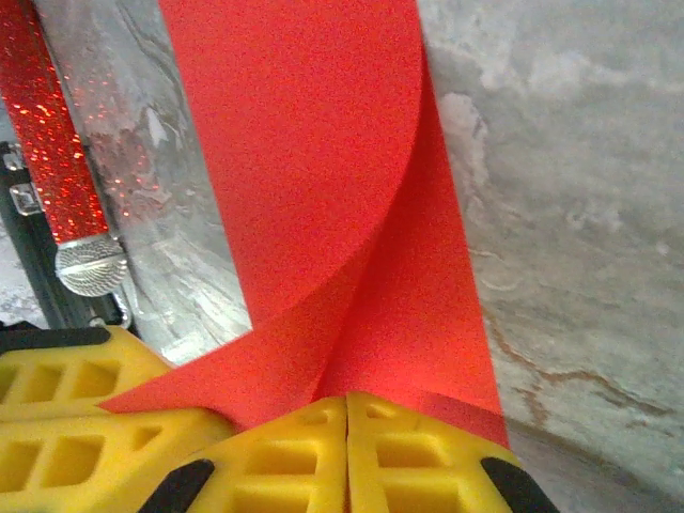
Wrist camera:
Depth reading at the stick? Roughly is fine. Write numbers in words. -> Thirty-one centimetres
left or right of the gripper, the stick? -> Left
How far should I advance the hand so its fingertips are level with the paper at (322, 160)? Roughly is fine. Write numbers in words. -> Four centimetres
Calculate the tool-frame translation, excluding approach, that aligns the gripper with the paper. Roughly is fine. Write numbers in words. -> Left: one centimetre; up: five centimetres
